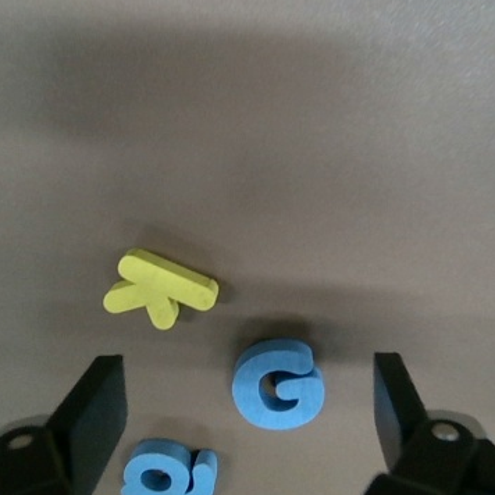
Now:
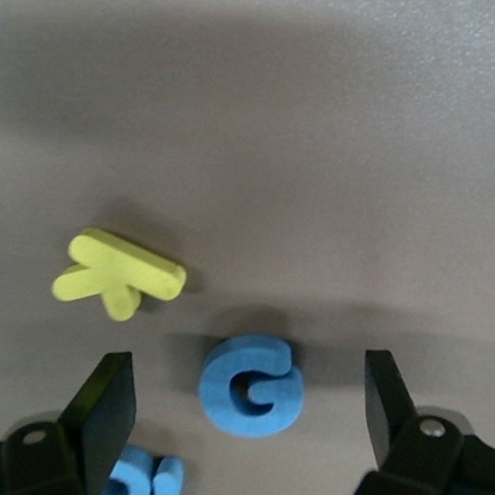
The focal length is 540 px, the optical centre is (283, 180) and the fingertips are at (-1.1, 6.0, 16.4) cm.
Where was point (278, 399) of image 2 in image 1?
[302, 396]
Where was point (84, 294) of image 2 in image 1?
[130, 306]
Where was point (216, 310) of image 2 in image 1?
[246, 317]
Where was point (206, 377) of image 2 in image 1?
[238, 377]
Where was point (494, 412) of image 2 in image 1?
out of view
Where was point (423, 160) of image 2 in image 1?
[425, 160]
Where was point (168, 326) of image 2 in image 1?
[204, 331]
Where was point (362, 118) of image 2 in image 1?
[367, 122]
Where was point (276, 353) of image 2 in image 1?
[299, 354]
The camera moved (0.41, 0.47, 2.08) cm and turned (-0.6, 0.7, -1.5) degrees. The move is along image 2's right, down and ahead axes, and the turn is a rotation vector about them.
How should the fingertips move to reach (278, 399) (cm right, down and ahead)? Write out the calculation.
In image 1: (302, 396)
Lens distortion: small
With the camera's turn undone = (302, 396) rotated by (0.6, -0.7, 1.5) degrees = (290, 390)
Shift in x = 290 - 278 = 12 px
Pixels from centre = 290 - 283 = 7 px
Depth = (focal length * move right - pixels from centre * move ahead) / shift = (540 * 0.41 - 7 * 2.08) / 12 = (221.4 - 14.56) / 12 = 206.84 / 12 = 17.2 cm
Right of the camera = (x - centre x) * depth / focal length = (278 - 283) * 17.2 / 540 = -0.2 cm
Down from the camera = (y - centre y) * depth / focal length = (399 - 180) * 17.2 / 540 = 7.0 cm
From the fingertips = (right, down, depth) - fingertips = (-0.2, 7.0, 17.2) - (-1.1, 6.0, 16.4) = (0.9, 1.0, 0.8) cm
Between the fingers? maybe
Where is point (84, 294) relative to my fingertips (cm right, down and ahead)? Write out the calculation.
In image 1: (130, 306)
Lens distortion: small
With the camera's turn undone = (130, 306) rotated by (0.6, -0.7, 1.5) degrees = (120, 296)
Shift in x = 120 - 84 = 36 px
Pixels from centre = 120 - 283 = -163 px
Depth = (focal length * move right - pixels from centre * move ahead) / shift = (540 * 0.41 - (-163) * 2.08) / 36 = (221.4 - (-339.04)) / 36 = 560.44 / 36 = 15.6 cm
Right of the camera = (x - centre x) * depth / focal length = (84 - 283) * 15.6 / 540 = -5.7 cm
Down from the camera = (y - centre y) * depth / focal length = (294 - 180) * 15.6 / 540 = 3.3 cm
From the fingertips = (right, down, depth) - fingertips = (-5.7, 3.3, 15.6) - (-1.1, 6.0, 16.4) = (-4.6, -2.7, -0.8) cm
Between the fingers? no
